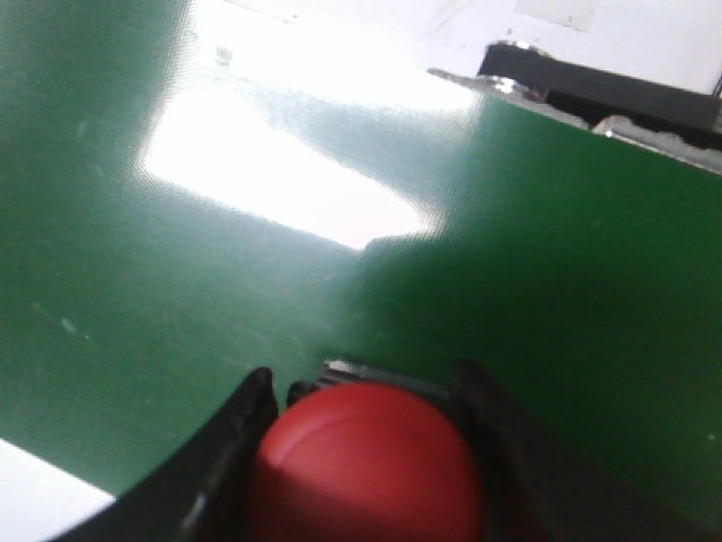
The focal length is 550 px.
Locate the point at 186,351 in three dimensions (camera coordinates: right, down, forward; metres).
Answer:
(-0.051, 0.028, 0.166)

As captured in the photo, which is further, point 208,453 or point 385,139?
point 385,139

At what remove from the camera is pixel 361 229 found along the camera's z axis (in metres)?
0.161

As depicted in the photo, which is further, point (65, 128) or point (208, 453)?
point (65, 128)

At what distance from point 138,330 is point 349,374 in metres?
0.065

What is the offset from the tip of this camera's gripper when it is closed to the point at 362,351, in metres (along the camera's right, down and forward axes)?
(-0.001, -0.005, 0.043)

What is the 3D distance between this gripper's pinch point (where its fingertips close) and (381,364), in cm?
4.3

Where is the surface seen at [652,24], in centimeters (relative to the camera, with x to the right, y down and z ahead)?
(11.6, -9.2, 22.1)

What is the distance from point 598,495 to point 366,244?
0.333 feet

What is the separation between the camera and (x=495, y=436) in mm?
85

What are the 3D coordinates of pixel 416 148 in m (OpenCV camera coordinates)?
(0.017, -0.031, 0.159)

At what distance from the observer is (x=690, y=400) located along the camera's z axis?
5.88 inches

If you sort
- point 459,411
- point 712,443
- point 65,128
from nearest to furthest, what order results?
point 459,411 → point 712,443 → point 65,128

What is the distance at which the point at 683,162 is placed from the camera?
15.0cm

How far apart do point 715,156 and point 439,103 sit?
0.075 metres

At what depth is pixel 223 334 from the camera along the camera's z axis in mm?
165

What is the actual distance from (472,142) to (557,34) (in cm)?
10.0

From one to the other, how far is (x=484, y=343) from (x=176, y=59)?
12.3 centimetres

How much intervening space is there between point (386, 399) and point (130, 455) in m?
0.109

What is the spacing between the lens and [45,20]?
0.174 m

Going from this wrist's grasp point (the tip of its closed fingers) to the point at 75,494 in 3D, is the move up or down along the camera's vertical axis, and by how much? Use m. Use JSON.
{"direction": "down", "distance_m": 0.071}

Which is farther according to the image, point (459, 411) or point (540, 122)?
point (540, 122)

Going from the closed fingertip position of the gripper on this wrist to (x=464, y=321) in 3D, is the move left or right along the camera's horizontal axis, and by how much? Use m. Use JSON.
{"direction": "right", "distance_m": 0.027}

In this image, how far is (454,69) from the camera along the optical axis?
0.749 feet

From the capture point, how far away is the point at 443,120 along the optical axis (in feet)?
0.519

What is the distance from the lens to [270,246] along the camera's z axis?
16.4cm

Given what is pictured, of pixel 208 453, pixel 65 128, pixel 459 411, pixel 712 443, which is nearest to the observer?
pixel 208 453
